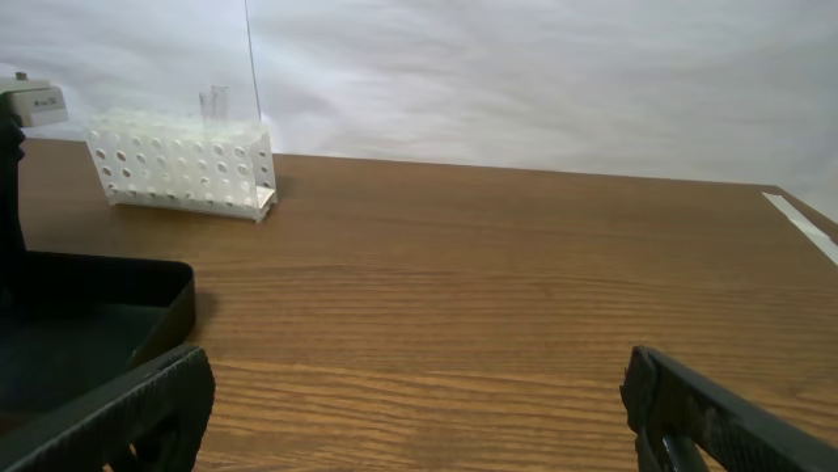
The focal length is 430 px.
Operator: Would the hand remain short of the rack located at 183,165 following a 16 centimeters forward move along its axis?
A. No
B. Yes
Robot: B.
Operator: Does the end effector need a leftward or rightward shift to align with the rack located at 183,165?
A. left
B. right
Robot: A.
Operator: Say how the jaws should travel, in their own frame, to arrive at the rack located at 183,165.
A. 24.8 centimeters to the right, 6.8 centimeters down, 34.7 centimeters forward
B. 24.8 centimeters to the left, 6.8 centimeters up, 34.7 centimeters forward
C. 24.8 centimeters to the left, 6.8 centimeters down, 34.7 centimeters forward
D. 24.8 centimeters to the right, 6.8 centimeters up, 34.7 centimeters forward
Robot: C.
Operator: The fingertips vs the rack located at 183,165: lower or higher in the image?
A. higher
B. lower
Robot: B.
